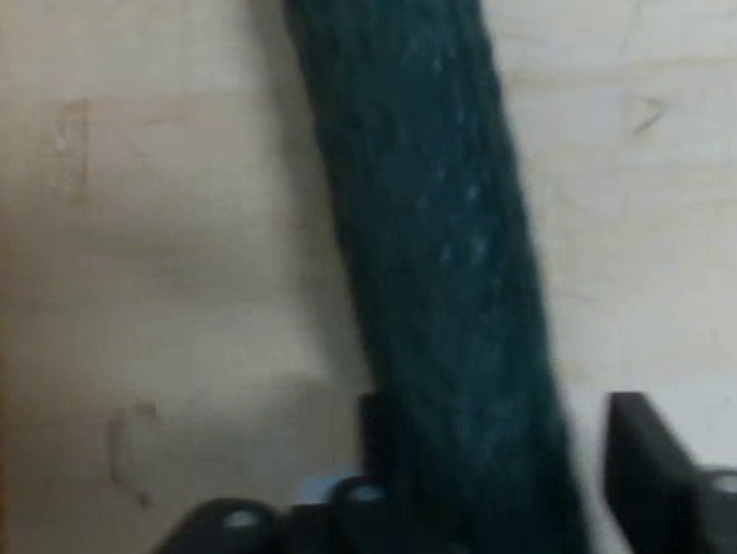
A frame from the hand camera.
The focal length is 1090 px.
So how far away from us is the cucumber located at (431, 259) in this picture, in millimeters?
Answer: 193
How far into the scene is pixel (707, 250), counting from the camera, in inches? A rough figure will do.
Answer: 9
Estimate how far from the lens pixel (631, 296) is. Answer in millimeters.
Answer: 237
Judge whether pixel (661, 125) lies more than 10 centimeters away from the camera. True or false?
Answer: true
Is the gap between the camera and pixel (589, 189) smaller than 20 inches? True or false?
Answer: true
